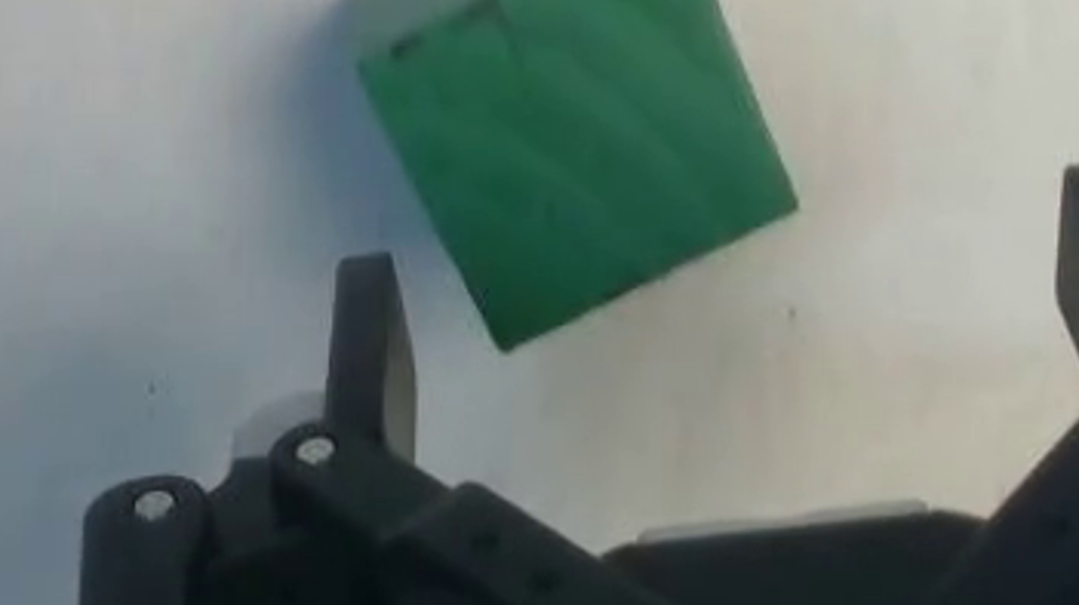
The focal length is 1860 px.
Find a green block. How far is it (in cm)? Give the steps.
Location: (557, 87)
Edges: (409, 172), (724, 19)
Size in the image = sqrt((724 - 409)^2 + (172 - 19)^2) = 350 px
Real size: about 4.8 cm
Distance = focal length * real size / size in the image = 1860 * 4.8 / 350 = 25.5 cm
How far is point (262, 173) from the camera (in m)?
0.313
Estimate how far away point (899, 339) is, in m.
0.336
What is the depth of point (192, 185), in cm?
31.3
